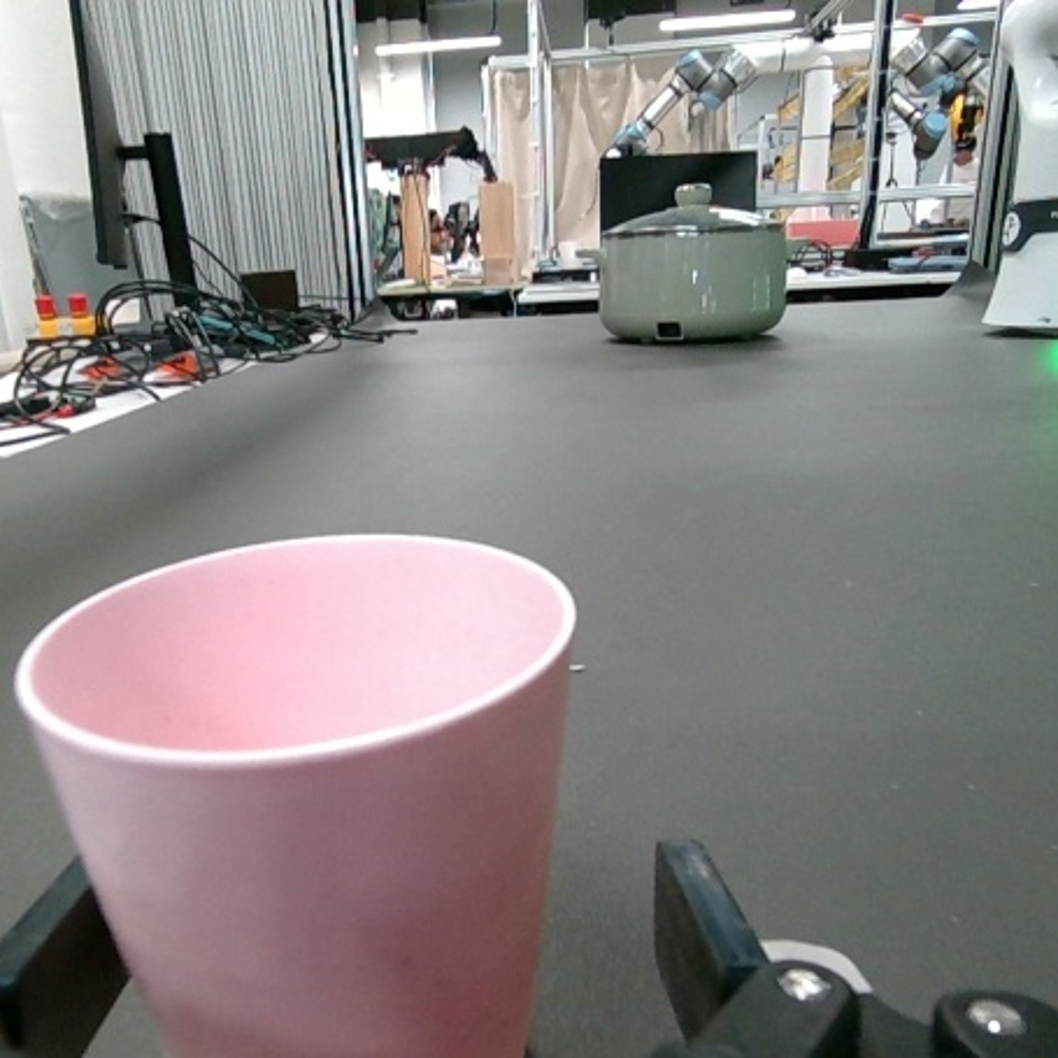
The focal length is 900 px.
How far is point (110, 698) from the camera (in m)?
0.136
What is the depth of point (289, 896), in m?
0.100
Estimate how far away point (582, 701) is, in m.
0.271
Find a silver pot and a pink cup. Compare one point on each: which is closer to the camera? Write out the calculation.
Silver pot: pixel (696, 268), depth ≈ 111.6 cm
Pink cup: pixel (273, 866), depth ≈ 9.8 cm
Comparison: 9.8 < 111.6
Closer to the camera: pink cup
